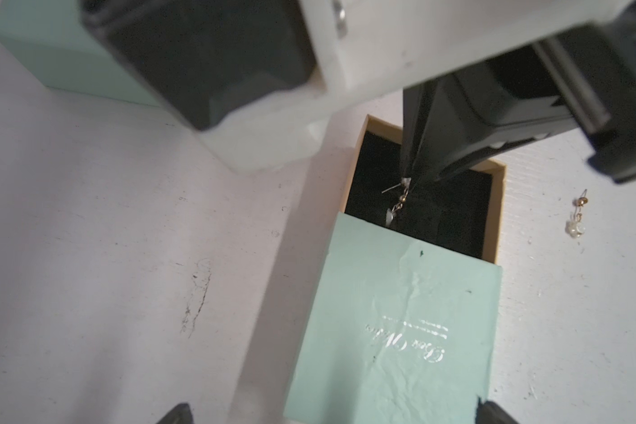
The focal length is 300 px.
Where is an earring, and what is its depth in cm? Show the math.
Position in the image: (573, 225)
Endpoints: (574, 237), (578, 198)
Span in pixels = √((578 - 574)² + (237 - 198)²) = 39 px
True span ≈ 2.9 cm
Depth = focal length × true span / span in pixels = 300 × 2.9 / 39 = 22.3 cm
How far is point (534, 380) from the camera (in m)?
0.18
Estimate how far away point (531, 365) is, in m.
0.18
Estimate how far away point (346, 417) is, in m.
0.13
